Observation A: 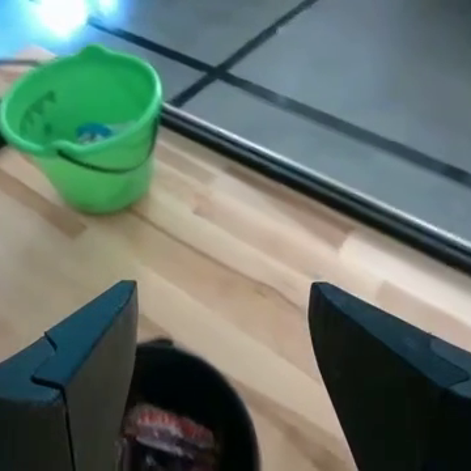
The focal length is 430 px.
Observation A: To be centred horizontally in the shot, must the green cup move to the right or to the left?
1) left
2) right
2) right
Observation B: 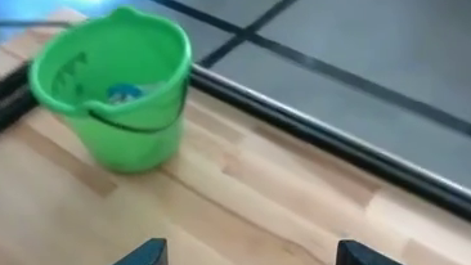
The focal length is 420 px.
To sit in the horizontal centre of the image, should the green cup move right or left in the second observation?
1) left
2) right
2) right
